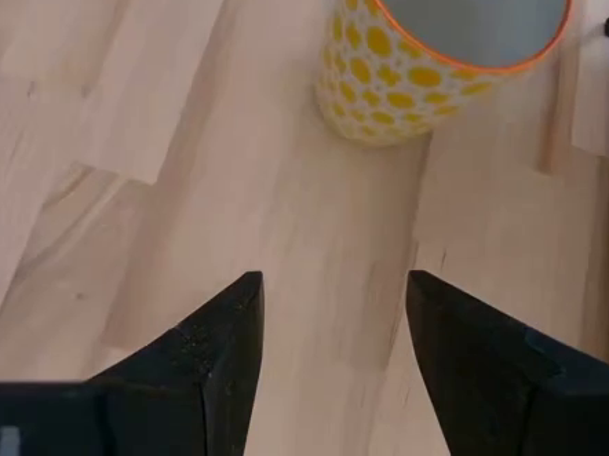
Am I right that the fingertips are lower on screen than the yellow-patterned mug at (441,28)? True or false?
True
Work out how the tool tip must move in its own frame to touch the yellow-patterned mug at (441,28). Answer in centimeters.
5cm right / 6cm up / 12cm forward
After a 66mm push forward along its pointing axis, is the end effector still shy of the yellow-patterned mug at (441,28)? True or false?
True
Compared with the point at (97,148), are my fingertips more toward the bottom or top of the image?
Bottom
